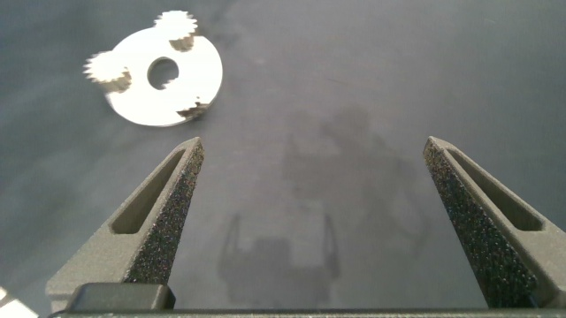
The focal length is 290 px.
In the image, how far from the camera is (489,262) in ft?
0.27

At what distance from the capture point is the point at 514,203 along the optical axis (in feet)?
0.28

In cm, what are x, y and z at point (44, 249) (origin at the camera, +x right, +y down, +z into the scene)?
(-26.5, 9.9, 31.2)

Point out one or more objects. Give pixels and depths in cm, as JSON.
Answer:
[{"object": "disc", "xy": [177, 97], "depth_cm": 35.0}]

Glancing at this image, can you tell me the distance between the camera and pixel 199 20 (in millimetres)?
391

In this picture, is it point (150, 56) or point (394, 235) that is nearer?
point (394, 235)

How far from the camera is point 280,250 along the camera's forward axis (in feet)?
1.06

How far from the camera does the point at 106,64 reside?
340mm

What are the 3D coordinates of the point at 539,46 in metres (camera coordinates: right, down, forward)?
(0.361, -0.162, 0.409)

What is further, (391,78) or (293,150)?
(391,78)

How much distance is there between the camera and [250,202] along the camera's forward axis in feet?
1.10

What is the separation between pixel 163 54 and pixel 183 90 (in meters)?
0.06

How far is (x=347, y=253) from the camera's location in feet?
1.07

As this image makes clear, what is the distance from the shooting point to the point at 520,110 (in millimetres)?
381

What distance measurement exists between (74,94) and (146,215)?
0.36m

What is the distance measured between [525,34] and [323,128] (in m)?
0.34

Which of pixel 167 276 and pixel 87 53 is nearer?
pixel 167 276

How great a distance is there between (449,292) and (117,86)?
17.91 inches
